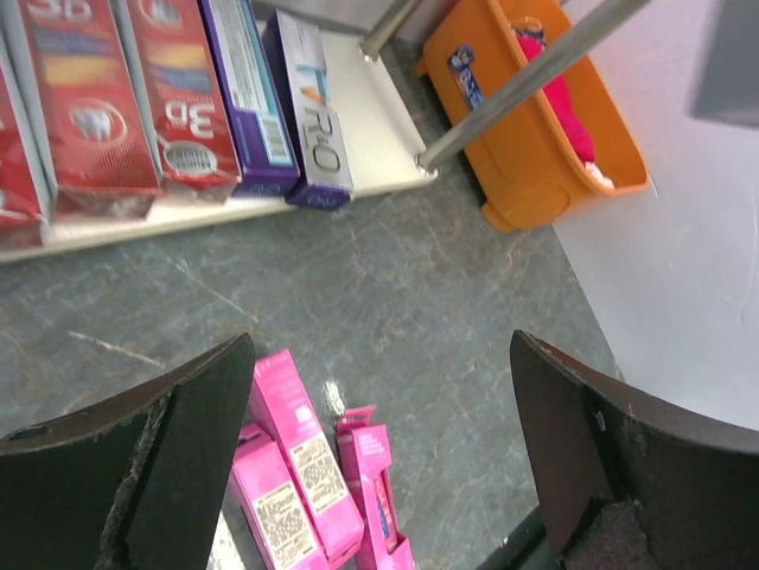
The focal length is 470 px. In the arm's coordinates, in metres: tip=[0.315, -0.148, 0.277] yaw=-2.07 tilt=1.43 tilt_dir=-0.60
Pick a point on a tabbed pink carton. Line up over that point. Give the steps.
Tabbed pink carton: pixel (262, 483)
Spot straight below the gripper: (173, 457)
Error right in the picture ~ 0.058 m
Error up in the picture ~ -0.016 m
Picture right, in the arm's axes = (cos(yaw), sin(yaw)) = (cos(-2.07), sin(-2.07)) = (-0.479, -0.878)
Picture up, in the arm's axes = (-sin(yaw), cos(yaw)) = (0.878, -0.479)
Move = error right * picture right + error up * picture up = 0.058 * (-0.479, -0.878) + (-0.016) * (0.878, -0.479) = (-0.042, -0.043) m
Goal = tip + move = (0.315, -0.148) + (-0.042, -0.043) = (0.273, -0.191) m
Distance to move = sqrt((-0.042)**2 + (-0.043)**2) = 0.060 m
Lined up to begin with (within 0.02 m)? 0.060 >= 0.02, so no
